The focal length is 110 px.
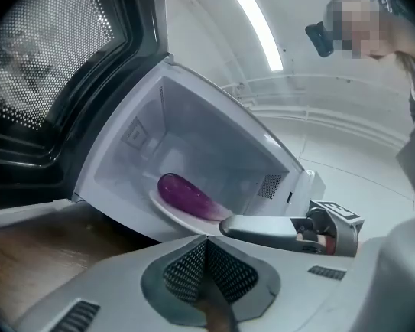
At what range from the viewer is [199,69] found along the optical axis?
99.21 inches

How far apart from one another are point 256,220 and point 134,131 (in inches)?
10.66

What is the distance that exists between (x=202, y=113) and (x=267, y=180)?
19.6 centimetres

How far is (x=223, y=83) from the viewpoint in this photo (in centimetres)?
262.9

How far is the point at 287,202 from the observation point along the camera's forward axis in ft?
0.64

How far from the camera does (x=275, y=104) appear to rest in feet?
7.39

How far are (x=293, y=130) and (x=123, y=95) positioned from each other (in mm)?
2727

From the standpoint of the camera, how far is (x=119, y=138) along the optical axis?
0.13m

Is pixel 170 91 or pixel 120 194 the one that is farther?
pixel 170 91

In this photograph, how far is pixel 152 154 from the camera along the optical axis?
36.0 cm

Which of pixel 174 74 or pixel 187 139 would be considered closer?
pixel 174 74

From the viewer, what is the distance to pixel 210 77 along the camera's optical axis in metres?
2.63

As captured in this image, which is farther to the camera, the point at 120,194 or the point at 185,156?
the point at 185,156

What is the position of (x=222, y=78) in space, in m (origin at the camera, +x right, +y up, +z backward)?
(0.363, 2.166, -2.498)

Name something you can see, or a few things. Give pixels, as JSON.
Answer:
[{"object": "eggplant", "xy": [182, 195]}]

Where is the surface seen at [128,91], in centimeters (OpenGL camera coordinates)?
(-9.6, 9.3, -11.4)

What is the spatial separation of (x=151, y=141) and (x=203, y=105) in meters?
0.24

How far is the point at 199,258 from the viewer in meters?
0.08
